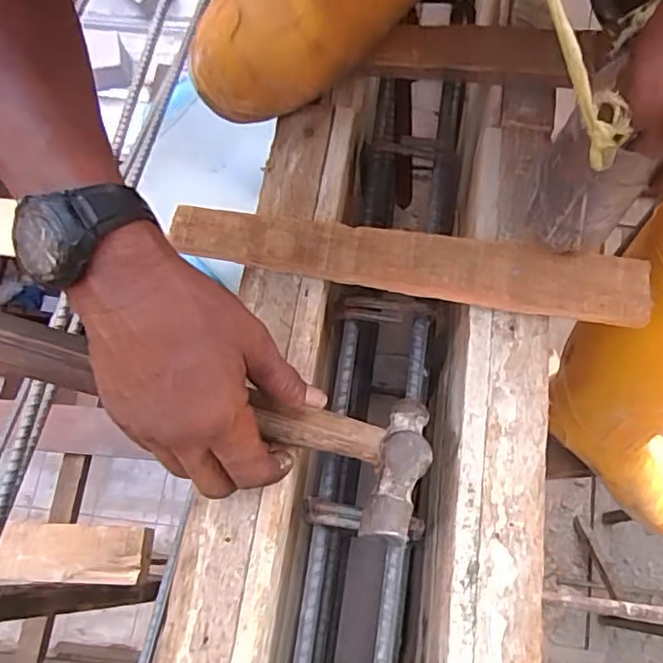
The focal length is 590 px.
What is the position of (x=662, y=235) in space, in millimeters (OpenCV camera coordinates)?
(267, -75, 466)

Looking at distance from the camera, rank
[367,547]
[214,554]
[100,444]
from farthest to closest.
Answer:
[100,444] > [367,547] > [214,554]

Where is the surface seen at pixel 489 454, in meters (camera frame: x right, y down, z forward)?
(0.107, 0.084, 0.382)

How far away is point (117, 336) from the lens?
0.294 m

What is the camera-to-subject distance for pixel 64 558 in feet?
2.394

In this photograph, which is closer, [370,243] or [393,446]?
[393,446]

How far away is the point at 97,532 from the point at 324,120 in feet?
1.861

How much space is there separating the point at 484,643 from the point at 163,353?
254mm

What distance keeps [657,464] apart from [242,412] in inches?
21.58

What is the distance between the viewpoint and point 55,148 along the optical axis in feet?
0.962

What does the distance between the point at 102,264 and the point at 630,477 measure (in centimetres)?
57.0

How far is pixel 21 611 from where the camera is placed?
100.6cm

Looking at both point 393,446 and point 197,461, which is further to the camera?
point 393,446

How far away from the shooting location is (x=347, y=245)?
422mm

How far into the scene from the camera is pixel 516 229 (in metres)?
0.444

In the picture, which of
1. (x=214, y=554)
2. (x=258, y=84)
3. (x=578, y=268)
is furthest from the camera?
(x=258, y=84)

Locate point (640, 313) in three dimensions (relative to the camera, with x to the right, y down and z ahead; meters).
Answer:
(0.212, -0.011, 0.392)

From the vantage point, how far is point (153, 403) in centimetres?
30.3

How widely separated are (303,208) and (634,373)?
328 mm

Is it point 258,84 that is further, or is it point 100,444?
point 100,444

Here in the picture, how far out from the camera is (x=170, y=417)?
0.989 feet

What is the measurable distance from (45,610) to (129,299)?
1.021 metres

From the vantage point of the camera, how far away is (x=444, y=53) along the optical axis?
0.492m
